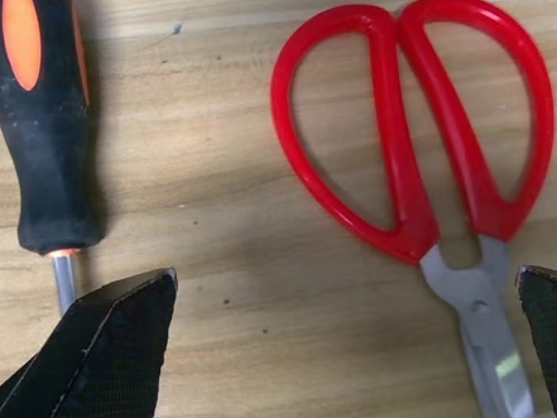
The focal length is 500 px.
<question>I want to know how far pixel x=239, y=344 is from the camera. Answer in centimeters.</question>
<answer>The depth is 14.6 centimeters.</answer>
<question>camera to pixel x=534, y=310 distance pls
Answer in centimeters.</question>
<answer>Estimated at 9.4 centimeters.</answer>
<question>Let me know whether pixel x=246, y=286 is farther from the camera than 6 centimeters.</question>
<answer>Yes.</answer>
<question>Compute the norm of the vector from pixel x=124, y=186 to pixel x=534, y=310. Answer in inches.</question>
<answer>roughly 4.7 inches</answer>
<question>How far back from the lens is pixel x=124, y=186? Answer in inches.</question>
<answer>I'd say 6.2 inches.</answer>
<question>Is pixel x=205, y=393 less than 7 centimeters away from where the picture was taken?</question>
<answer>No.</answer>
